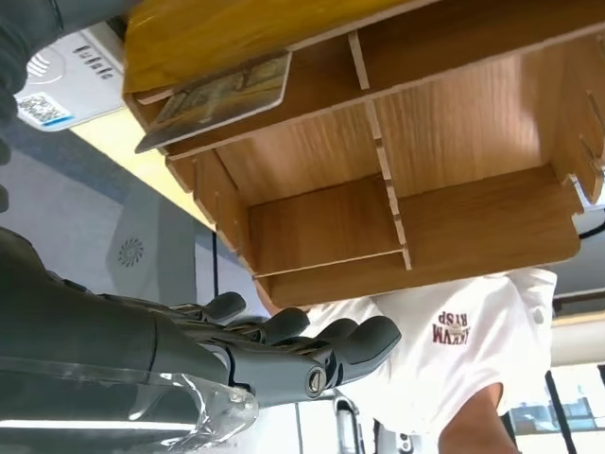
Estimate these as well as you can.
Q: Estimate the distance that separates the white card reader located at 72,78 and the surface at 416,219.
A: 23.1 centimetres
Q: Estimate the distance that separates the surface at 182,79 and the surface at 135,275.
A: 112.9 centimetres
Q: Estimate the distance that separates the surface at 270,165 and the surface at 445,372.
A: 72.2 centimetres
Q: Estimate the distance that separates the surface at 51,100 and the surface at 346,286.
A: 22.1 centimetres
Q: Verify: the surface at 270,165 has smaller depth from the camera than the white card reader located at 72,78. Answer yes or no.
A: no
